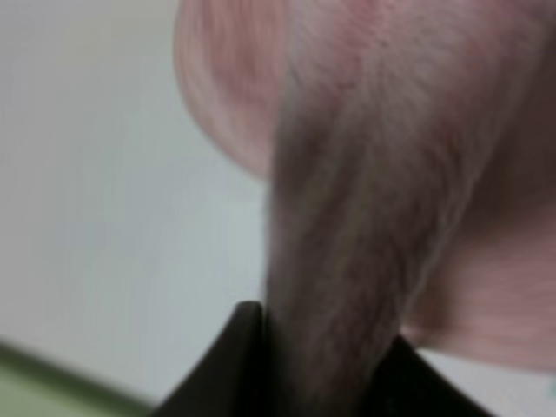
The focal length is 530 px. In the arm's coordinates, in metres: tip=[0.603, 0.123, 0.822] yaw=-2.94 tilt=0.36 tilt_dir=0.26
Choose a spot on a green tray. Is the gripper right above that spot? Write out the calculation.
Green tray: pixel (51, 382)
Where the gripper would land: (361, 221)
Error right in the image ≈ -0.159 m
Error up in the image ≈ -0.119 m
Image right, in the arm's axes = (cos(yaw), sin(yaw)) = (cos(-2.94), sin(-2.94)) = (-0.980, -0.200)
Image up, in the arm's axes = (-sin(yaw), cos(yaw)) = (0.200, -0.980)
Move = error right · image right + error up · image up = -0.159 · (-0.980, -0.200) + (-0.119) · (0.200, -0.980) = (0.132, 0.148) m
Goal = tip + move = (0.603, 0.123) + (0.132, 0.148) = (0.735, 0.271) m
Distance to move = √(0.132² + 0.148²) = 0.198 m
Lined up (within 0.02 m)? 0.198 ≥ 0.02, so no
